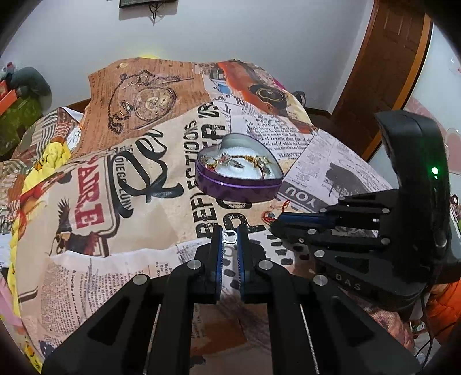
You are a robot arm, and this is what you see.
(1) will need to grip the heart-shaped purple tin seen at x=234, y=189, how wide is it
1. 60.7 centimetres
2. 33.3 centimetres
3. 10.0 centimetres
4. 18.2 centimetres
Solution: 3.
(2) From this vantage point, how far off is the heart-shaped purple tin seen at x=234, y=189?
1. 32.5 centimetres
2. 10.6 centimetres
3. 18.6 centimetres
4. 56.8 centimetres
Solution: 3.
